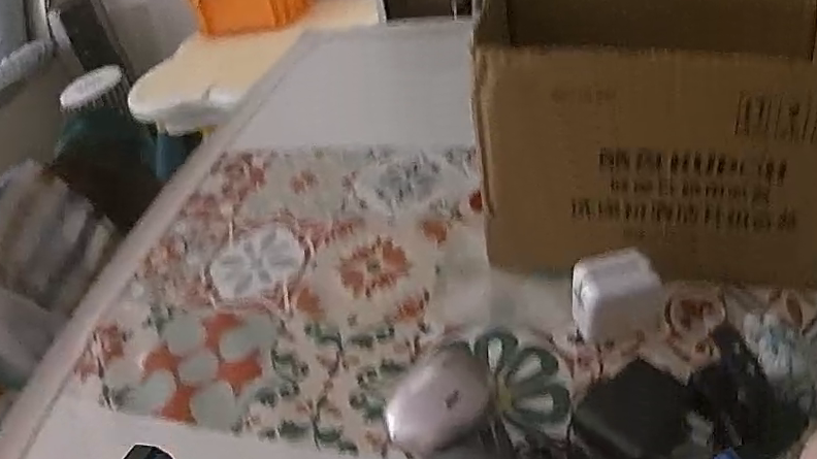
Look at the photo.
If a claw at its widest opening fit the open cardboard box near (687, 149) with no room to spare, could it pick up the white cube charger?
Yes.

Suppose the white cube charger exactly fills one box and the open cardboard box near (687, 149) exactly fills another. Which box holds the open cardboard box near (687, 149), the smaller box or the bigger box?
The bigger box.

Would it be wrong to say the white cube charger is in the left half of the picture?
Yes.

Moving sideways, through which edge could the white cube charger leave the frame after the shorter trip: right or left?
Right.

